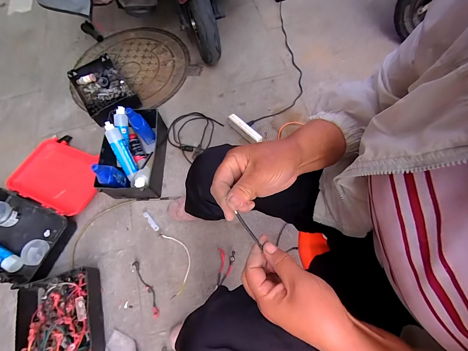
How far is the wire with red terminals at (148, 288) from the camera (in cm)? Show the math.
Endpoints: (135, 260), (158, 316)
Physical size ≈ 19.9 cm
Size in pixels = √((158 − 135)² + (316 − 260)²) = 61 px
Focal length ≈ 240 px
Distance from the camera = focal length × physical size ÷ size in pixels = 240 × 19.9 ÷ 61 = 78.3 cm
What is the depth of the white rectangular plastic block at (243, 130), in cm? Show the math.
Endpoints: (228, 115), (260, 142)
Physical size ≈ 16.8 cm
Size in pixels = √((260 − 228)² + (142 − 115)²) = 42 px
Distance from the camera = focal length × physical size ÷ size in pixels = 240 × 16.8 ÷ 42 = 96.0 cm
